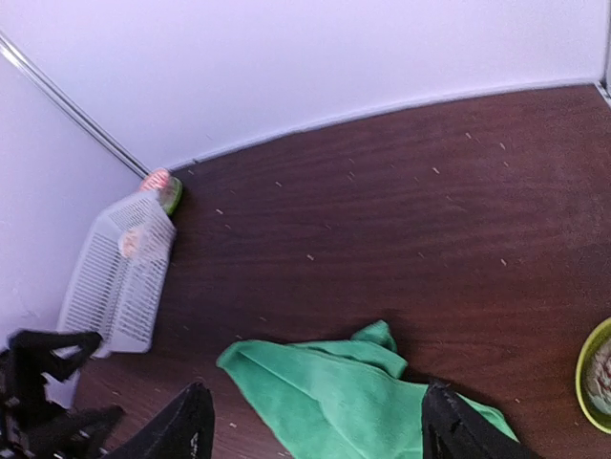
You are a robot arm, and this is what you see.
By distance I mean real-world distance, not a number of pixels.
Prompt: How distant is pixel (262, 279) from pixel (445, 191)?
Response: 29.6 cm

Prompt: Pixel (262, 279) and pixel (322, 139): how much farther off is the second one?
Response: 10.7 cm

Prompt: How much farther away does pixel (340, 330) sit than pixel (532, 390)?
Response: 13.9 cm

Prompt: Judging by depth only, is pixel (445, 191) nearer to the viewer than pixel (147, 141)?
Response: yes

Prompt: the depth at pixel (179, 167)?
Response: 80.4 cm

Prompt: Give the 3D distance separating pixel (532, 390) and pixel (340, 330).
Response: 23.9 cm

